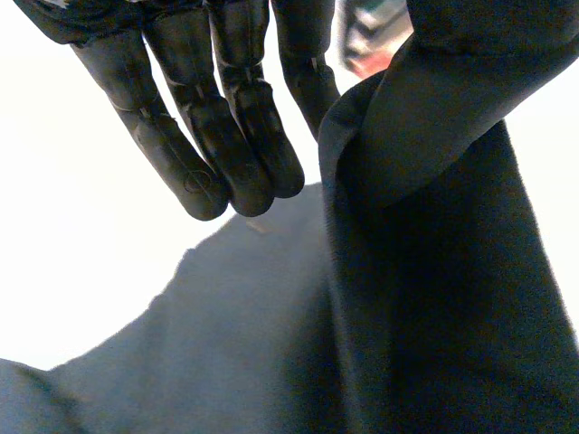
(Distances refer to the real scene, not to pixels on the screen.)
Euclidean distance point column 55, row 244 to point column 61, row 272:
48 mm
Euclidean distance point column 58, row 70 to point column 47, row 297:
383 mm
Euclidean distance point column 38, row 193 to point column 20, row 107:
141 mm
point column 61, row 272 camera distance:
593 mm
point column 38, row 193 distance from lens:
576 mm
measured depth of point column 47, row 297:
580 mm
